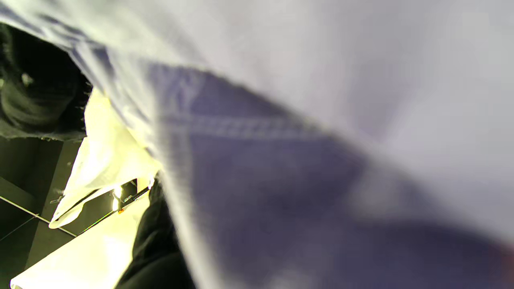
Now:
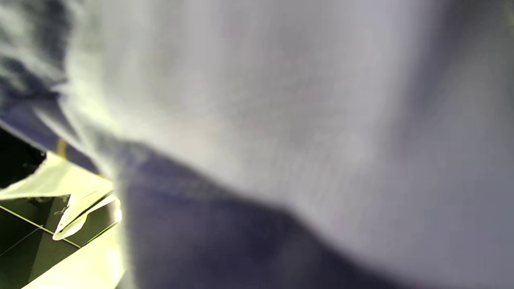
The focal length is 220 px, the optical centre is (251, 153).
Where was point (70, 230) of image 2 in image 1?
[66, 219]
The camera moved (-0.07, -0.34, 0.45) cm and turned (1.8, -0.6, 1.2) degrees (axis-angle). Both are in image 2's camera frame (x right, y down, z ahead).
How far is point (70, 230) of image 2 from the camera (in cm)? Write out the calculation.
In image 1: (66, 219)
Lens distortion: small
Without the rotation = (66, 219) rotated by (-1.8, 0.6, -1.2) degrees = (70, 230)
Shift in x = 70 - 70 = 0 px, too small to triangulate
Depth by eye ~ 133.6 cm
